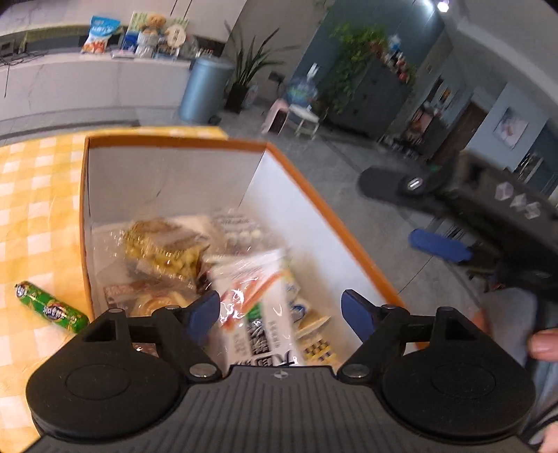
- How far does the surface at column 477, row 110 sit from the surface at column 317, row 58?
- Looks like 3867 millimetres.
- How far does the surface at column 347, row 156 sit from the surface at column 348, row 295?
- Looks like 2279 millimetres.
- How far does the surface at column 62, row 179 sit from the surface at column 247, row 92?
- Looks like 1808 millimetres.
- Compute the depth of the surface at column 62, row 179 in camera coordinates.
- 247 millimetres or so.
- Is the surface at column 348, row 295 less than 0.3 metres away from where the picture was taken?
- Yes.
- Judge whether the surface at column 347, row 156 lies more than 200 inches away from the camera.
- No.
